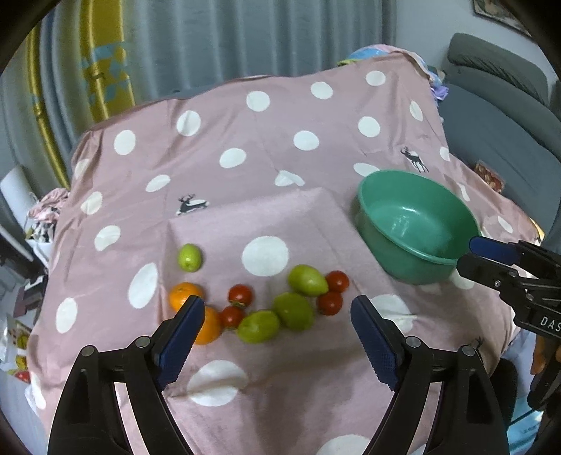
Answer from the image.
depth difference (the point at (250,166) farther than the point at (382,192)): 14.3 cm
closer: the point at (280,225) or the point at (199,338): The point at (199,338)
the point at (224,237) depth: 33.5 cm
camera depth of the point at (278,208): 35.3 cm
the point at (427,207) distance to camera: 32.8 cm
